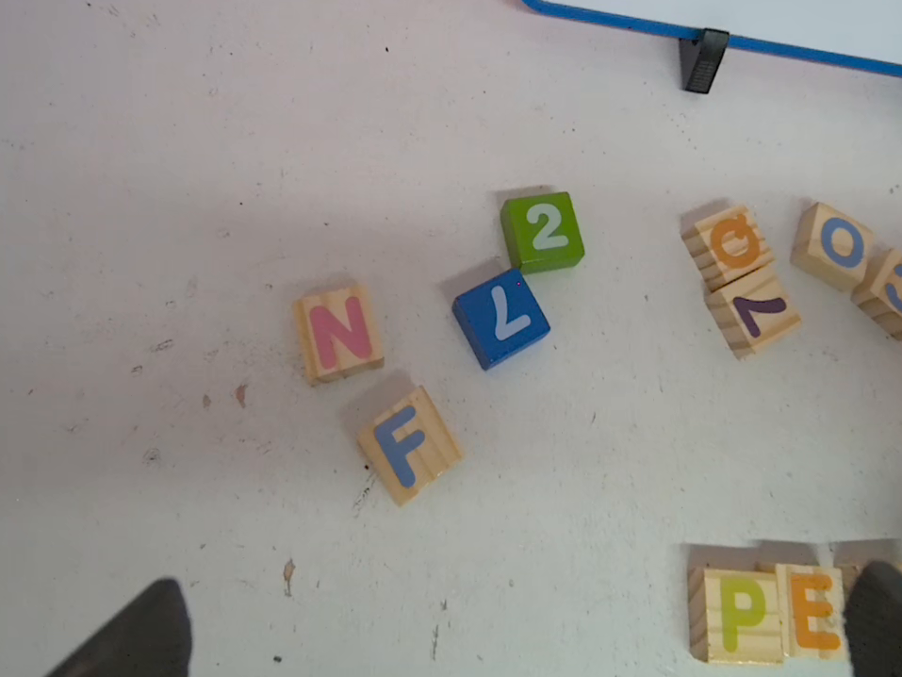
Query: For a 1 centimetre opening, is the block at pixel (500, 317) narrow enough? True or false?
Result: false
